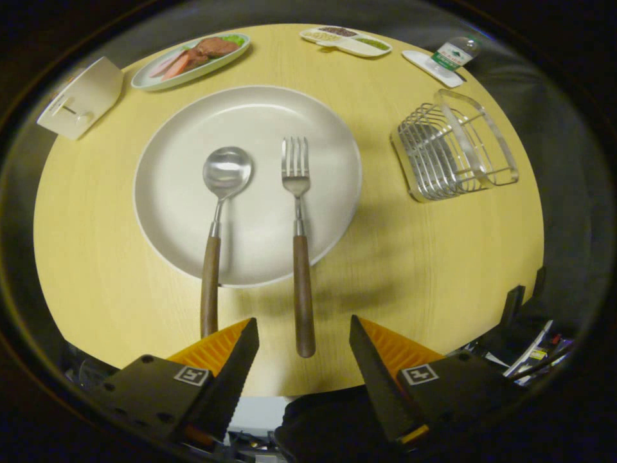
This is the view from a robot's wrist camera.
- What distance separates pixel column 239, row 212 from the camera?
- 17.3 centimeters
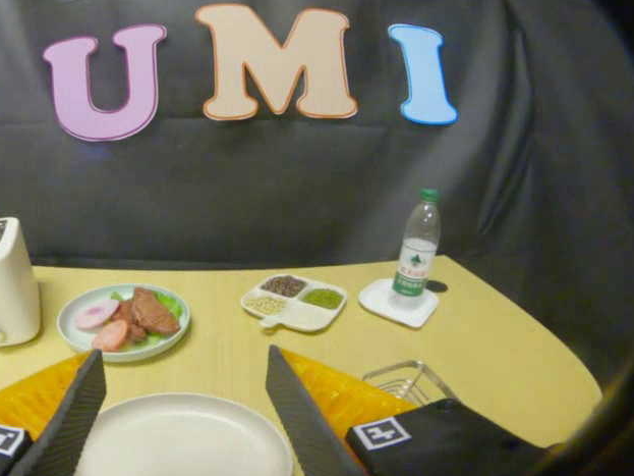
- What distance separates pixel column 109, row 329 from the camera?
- 35.9 centimeters
